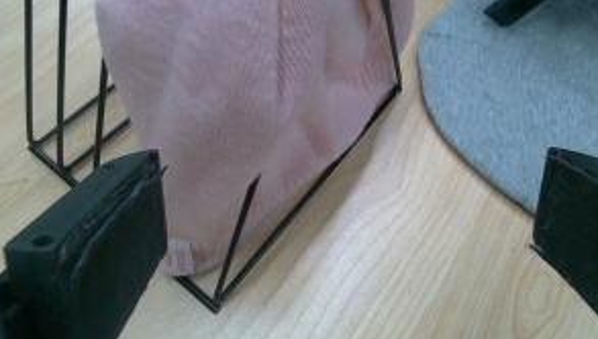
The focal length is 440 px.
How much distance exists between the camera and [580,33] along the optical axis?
0.342 metres

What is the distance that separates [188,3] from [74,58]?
0.237m

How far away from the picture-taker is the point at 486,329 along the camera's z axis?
233mm

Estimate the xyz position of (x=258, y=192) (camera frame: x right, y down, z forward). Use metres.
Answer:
(-0.019, 0.011, 0.208)

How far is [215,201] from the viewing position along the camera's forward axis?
17.2cm

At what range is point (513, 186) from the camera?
0.266m

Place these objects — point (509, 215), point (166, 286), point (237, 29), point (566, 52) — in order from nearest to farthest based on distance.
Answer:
point (237, 29) < point (166, 286) < point (509, 215) < point (566, 52)

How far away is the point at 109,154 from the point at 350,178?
151mm

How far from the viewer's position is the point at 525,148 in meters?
0.284

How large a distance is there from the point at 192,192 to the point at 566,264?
124 millimetres

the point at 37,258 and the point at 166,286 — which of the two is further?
the point at 166,286

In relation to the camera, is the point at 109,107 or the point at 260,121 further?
the point at 109,107

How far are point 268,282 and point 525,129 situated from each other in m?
0.196

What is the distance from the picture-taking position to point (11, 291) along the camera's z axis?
6.4 cm

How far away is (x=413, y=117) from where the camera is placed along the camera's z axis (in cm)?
30.0

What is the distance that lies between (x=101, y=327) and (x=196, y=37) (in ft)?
0.272

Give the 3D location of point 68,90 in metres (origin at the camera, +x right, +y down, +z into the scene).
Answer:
(-0.158, -0.054, 0.302)

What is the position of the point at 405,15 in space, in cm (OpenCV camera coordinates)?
(5.9, -8.6, 24.0)

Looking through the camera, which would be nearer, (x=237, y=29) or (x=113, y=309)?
(x=113, y=309)

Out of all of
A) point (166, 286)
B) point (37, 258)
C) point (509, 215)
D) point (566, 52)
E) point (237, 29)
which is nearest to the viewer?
point (37, 258)

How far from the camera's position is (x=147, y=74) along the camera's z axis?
144 millimetres

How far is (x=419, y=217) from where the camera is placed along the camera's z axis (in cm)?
26.4

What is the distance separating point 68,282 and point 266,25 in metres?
0.079
